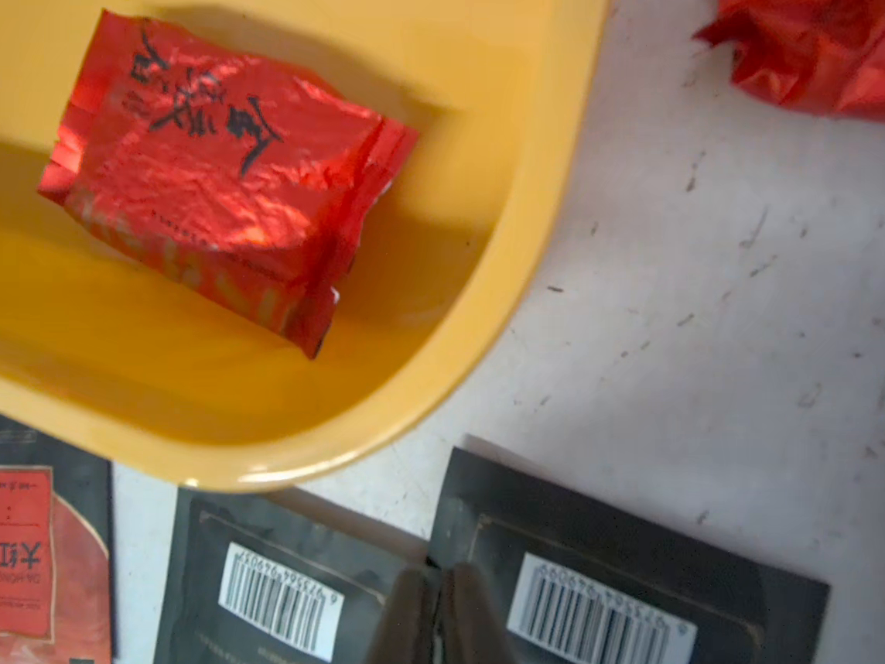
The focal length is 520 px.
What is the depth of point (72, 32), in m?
0.167
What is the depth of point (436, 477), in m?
0.129
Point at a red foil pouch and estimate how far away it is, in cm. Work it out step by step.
Pixel: (220, 168)
Endpoints: (166, 276), (267, 59)
Span in the image = √((267 - 166)² + (276 - 59)²) = 239 px
True span ≈ 5.3 cm
Depth = focal length · true span / span in the image = 520 · 5.3 / 239 = 11.5 cm
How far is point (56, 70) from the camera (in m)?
0.169
